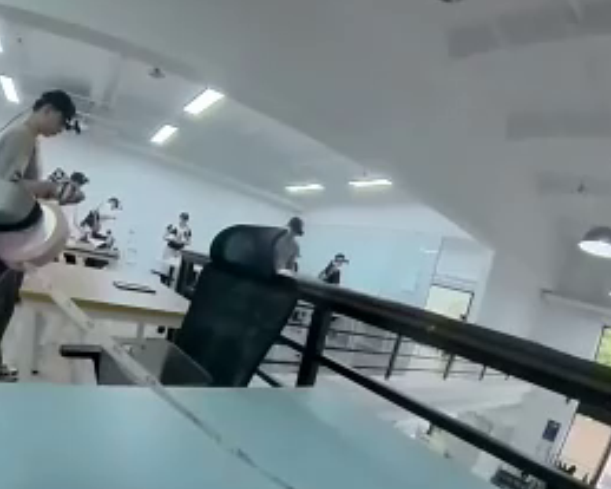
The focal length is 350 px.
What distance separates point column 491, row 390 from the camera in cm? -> Approximately 507 centimeters
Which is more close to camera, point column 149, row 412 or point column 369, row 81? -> Point column 149, row 412
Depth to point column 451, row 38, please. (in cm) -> Approximately 324 centimeters
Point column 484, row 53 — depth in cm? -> Approximately 322 centimeters
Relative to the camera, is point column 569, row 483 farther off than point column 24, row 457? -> Yes
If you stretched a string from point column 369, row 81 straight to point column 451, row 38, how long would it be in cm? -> Approximately 113 centimeters
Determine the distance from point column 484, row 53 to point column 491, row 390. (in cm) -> Approximately 484 centimeters
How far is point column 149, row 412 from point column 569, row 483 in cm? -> Approximately 78 centimeters
